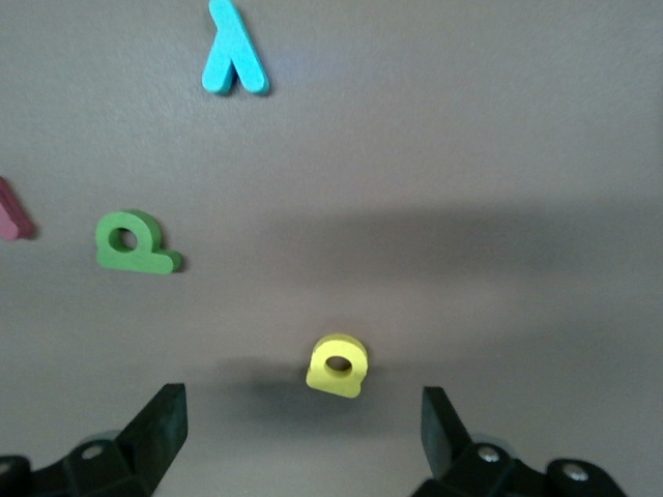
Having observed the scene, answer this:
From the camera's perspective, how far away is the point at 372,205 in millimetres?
162

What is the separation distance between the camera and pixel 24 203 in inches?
6.60

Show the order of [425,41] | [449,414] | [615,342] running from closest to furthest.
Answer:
[449,414], [425,41], [615,342]

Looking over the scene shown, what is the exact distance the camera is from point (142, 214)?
16.3 centimetres

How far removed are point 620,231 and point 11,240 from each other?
10.04 inches

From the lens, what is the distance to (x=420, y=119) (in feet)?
0.508

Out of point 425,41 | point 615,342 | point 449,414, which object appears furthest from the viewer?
point 615,342

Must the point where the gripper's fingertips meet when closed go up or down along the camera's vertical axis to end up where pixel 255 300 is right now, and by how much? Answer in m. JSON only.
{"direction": "up", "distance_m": 0.038}

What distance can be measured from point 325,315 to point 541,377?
0.099 metres

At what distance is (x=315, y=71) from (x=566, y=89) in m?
0.095

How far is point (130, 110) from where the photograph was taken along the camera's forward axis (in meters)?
0.158

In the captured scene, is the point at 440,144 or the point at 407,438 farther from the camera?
the point at 407,438

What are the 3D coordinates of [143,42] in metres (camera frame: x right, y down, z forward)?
(-0.073, -0.080, 0.153)

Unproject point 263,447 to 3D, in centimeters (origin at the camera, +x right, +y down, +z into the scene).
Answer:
(-3.3, 9.3, 18.7)

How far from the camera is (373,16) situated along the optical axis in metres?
0.148

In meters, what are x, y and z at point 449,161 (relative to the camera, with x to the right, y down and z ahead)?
(0.045, -0.035, 0.158)

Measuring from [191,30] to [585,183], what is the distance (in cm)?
16.5

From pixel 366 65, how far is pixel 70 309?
0.163 meters

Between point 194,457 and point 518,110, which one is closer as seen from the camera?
point 518,110

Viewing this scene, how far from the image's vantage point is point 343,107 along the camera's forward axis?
0.155 metres

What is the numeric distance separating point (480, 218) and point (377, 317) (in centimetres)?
5.9

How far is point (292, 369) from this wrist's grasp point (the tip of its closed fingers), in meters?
0.018

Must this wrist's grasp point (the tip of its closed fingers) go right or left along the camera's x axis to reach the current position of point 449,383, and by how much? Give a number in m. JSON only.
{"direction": "right", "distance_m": 0.062}

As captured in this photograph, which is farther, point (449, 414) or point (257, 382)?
point (257, 382)

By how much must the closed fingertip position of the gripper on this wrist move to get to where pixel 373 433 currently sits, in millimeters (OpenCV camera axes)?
(29, 25, 20)

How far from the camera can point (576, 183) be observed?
157mm

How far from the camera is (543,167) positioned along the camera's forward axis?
0.157m
